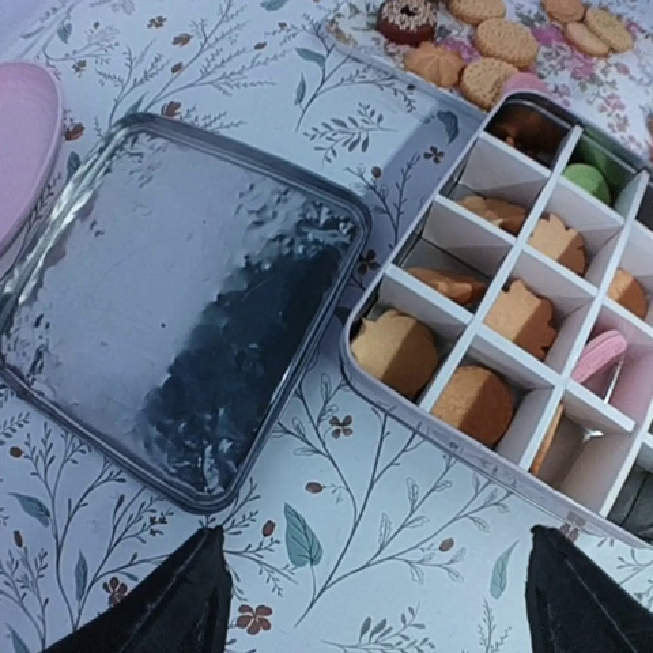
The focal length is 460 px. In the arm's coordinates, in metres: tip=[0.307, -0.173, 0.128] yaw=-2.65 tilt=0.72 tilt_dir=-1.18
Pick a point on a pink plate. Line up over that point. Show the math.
Pink plate: at (4, 112)
Where the gripper would land: (357, 497)
Gap right in the picture ≈ -0.276 m
Gap up in the picture ≈ 0.247 m
Picture right, in the arm's axes = (cos(yaw), sin(yaw)) = (cos(-2.65), sin(-2.65)) = (-0.882, -0.472)
Picture up, in the arm's axes = (-sin(yaw), cos(yaw)) = (0.472, -0.882)
Move = gap right · picture right + gap up · picture up = -0.276 · (-0.882, -0.472) + 0.247 · (0.472, -0.882) = (0.360, -0.088) m
Target = tip + move = (0.307, -0.173) + (0.360, -0.088) = (0.667, -0.261) m
Length of the move = √(0.360² + (-0.088)²) = 0.371 m
Lined up to begin with (within 0.02 m)? 0.371 ≥ 0.02, so no
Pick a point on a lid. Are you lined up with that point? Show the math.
Lid: at (165, 312)
Where the gripper would land: (357, 497)
Gap right in the picture ≈ -0.103 m
Gap up in the picture ≈ 0.090 m
Picture right, in the arm's axes = (cos(yaw), sin(yaw)) = (cos(-2.65), sin(-2.65)) = (-0.882, -0.472)
Picture up, in the arm's axes = (-sin(yaw), cos(yaw)) = (0.472, -0.882)
Move = gap right · picture right + gap up · picture up = -0.103 · (-0.882, -0.472) + 0.090 · (0.472, -0.882) = (0.133, -0.031) m
Target = tip + move = (0.307, -0.173) + (0.133, -0.031) = (0.440, -0.204) m
Length of the move = √(0.133² + (-0.031)²) = 0.137 m
Lined up (within 0.02 m)? 0.137 ≥ 0.02, so no
